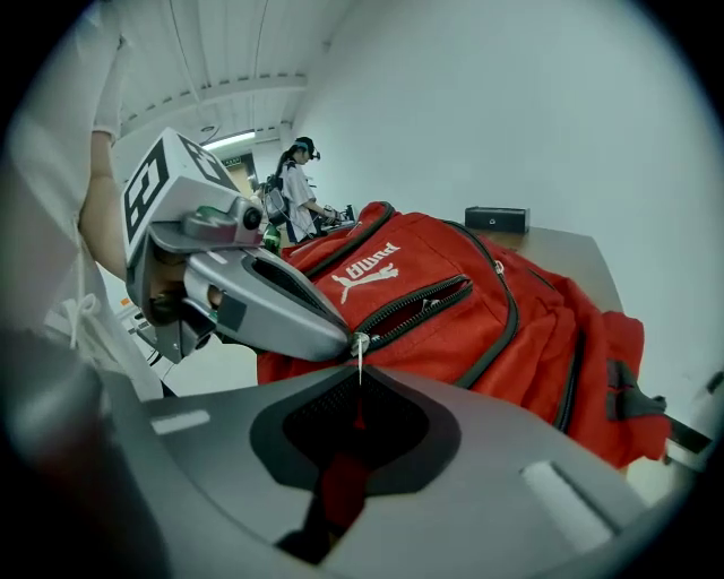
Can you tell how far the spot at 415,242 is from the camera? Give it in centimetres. Looks like 18.7cm.
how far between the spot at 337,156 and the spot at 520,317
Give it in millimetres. Best guess: 2134mm.
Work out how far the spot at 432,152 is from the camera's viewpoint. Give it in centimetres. Depth: 80.4cm.
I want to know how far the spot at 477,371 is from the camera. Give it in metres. It's 0.108m away.
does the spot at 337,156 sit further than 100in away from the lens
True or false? false
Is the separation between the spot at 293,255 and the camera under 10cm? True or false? false
